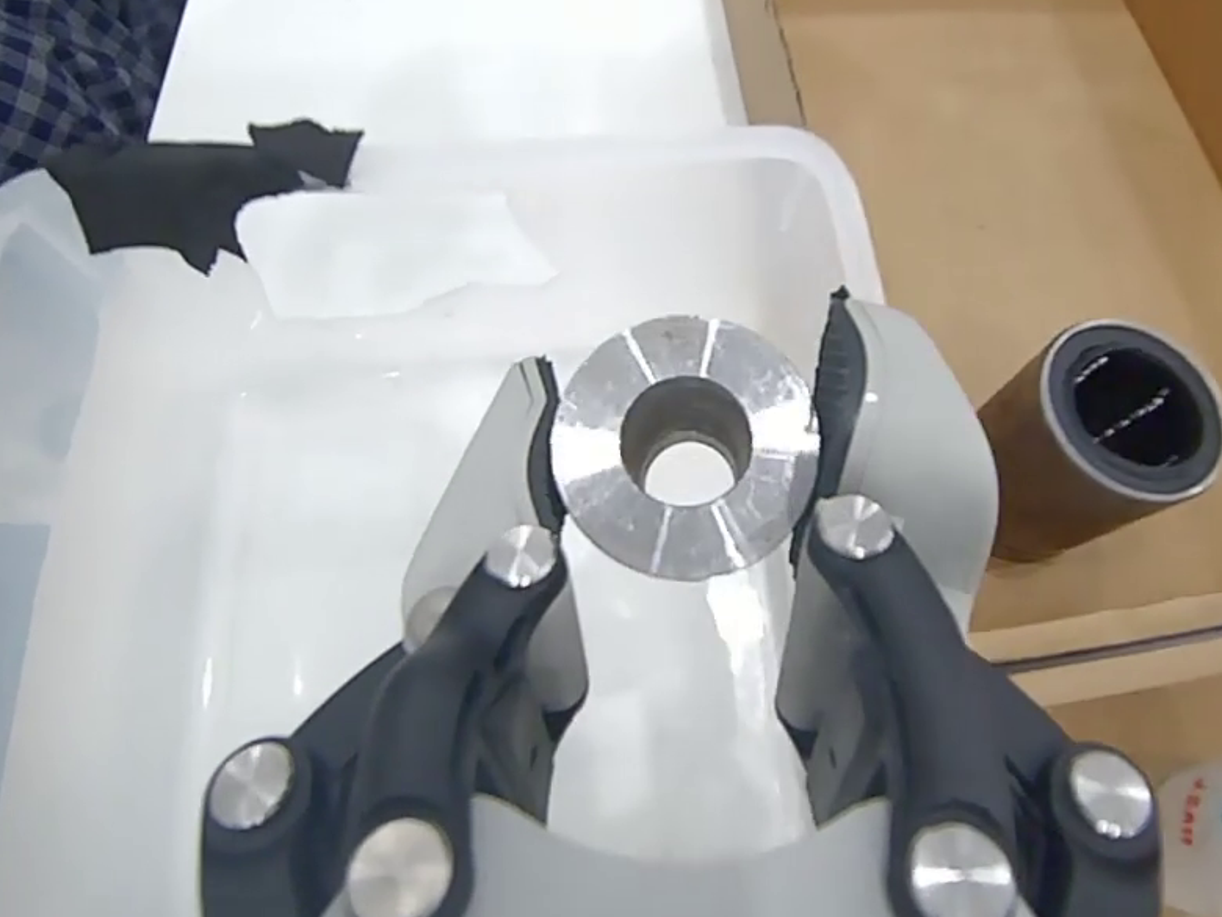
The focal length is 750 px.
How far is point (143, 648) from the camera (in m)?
0.201
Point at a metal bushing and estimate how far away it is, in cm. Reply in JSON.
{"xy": [658, 384], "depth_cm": 11.2}
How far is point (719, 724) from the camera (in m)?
0.214
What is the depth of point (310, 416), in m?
0.240
